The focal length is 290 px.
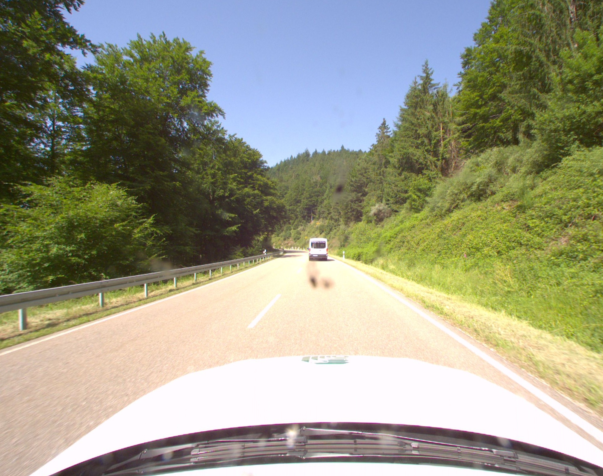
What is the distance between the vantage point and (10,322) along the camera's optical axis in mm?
7386

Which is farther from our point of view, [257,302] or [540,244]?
[540,244]

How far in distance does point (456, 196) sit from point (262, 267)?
1561 centimetres

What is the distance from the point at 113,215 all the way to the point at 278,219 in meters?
61.0

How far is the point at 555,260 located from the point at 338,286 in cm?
674

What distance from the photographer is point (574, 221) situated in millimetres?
8669

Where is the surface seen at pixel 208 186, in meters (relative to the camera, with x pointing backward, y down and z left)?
(-54.62, -9.28, 16.77)

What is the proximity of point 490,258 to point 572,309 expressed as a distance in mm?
5111

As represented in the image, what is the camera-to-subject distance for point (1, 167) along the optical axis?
2068 centimetres

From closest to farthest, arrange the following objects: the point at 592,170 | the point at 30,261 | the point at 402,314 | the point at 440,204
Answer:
the point at 402,314 < the point at 592,170 < the point at 30,261 < the point at 440,204

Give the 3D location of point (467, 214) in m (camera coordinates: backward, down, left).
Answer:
(-16.75, -1.36, -9.98)

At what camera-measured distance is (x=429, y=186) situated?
30567 millimetres

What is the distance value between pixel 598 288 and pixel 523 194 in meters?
8.06

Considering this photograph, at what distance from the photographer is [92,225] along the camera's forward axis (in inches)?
556

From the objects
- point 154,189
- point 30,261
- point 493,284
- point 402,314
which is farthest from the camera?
point 154,189

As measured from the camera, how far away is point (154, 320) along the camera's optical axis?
6487 mm

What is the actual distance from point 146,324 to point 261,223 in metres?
57.6

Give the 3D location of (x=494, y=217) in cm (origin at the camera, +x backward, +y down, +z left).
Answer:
(-1447, -106, -1007)

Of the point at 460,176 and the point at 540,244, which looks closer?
the point at 540,244

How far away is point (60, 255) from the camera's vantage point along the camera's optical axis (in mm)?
13537

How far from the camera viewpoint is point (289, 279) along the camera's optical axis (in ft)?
46.3

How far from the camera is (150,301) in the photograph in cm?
910

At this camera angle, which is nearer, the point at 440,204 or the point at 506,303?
the point at 506,303
